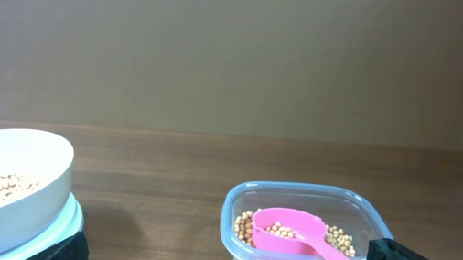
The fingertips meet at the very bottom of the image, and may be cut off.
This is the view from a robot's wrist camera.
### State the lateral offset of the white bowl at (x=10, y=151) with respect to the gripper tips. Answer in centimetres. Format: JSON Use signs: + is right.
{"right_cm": -26.7}

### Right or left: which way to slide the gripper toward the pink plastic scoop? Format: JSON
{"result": "right"}

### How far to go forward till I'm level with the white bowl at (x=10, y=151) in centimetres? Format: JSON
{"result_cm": 24.2}

